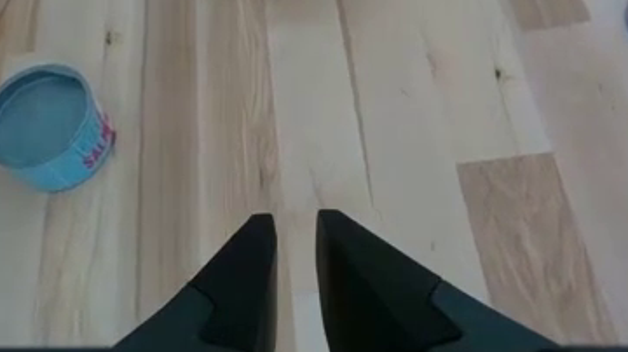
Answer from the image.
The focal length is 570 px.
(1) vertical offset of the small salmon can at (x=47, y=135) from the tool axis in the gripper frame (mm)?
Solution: Down: 49 mm
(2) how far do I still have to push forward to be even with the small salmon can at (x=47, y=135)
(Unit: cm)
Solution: 19.4 cm
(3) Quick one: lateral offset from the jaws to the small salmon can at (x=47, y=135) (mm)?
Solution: Left: 117 mm
